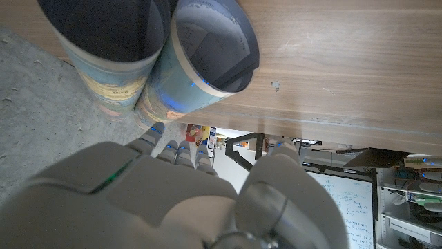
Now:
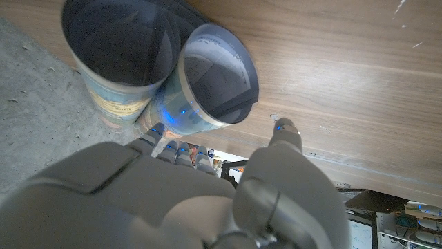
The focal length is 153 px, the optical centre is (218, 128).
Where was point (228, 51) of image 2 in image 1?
[223, 14]
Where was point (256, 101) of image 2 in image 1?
[257, 67]
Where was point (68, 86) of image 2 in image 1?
[59, 78]
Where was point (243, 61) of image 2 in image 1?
[240, 24]
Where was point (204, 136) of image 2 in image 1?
[205, 115]
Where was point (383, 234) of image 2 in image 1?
[383, 188]
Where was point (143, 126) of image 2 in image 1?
[143, 111]
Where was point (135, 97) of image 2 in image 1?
[131, 76]
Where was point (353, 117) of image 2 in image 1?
[358, 74]
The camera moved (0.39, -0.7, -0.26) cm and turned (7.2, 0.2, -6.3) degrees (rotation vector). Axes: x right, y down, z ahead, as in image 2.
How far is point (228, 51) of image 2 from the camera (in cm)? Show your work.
Match in image 1: (223, 14)
Lens distortion: small, but non-square pixels can throw off triangulation
Estimated depth: about 19.2 cm
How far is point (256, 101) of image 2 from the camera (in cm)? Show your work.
Match in image 1: (257, 67)
Lens distortion: small, but non-square pixels can throw off triangulation
Estimated depth: about 17.7 cm
